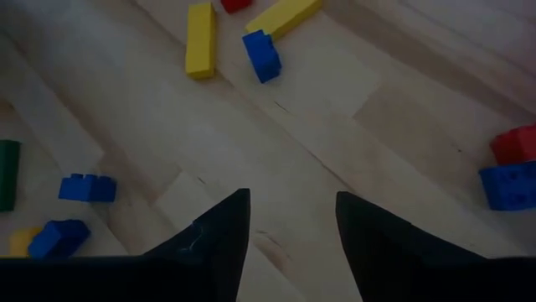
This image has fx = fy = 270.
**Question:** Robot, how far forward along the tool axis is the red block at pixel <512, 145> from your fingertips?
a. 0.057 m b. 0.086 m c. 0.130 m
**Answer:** b

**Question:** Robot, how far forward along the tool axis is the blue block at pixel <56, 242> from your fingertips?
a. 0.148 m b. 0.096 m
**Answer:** b

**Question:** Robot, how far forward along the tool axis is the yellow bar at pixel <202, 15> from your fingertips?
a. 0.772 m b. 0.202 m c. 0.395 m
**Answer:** b

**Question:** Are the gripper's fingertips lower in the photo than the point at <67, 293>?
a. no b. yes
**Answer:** a

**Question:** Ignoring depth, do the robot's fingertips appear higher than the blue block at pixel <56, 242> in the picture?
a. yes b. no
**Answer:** a

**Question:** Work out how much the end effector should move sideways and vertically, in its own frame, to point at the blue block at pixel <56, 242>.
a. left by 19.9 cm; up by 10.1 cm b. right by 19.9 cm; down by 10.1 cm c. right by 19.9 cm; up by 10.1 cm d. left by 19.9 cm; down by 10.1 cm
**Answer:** d

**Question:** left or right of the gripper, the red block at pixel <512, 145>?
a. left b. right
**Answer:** b

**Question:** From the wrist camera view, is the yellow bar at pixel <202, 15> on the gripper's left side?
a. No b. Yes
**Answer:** b

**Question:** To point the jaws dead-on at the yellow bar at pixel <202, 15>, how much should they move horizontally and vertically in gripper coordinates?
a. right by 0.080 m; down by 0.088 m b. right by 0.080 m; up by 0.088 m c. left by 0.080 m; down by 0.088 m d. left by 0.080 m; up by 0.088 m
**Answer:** d

